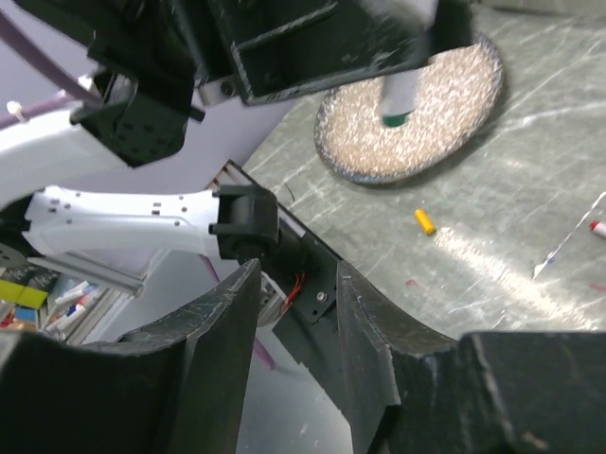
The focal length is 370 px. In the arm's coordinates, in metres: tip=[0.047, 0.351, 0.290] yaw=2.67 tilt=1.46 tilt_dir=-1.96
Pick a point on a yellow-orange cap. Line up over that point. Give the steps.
Yellow-orange cap: pixel (424, 221)
Spot straight below the gripper: (474, 376)
Gap right in the image ≈ -0.017 m
Gap up in the image ≈ 0.171 m
Image right, in the arm's axes = (cos(yaw), sin(yaw)) = (cos(2.67), sin(2.67)) = (-0.891, 0.454)
Image up, in the arm's axes = (-sin(yaw), cos(yaw)) = (-0.454, -0.891)
Move = gap right × image right + gap up × image up = -0.017 × (-0.891, 0.454) + 0.171 × (-0.454, -0.891) = (-0.062, -0.160) m
Goal = tip + move = (0.047, 0.351) + (-0.062, -0.160) = (-0.015, 0.191) m
Length of the move = √((-0.062)² + (-0.160)²) = 0.172 m
Lined up before the move (within 0.02 m)? 0.172 ≥ 0.02, so no
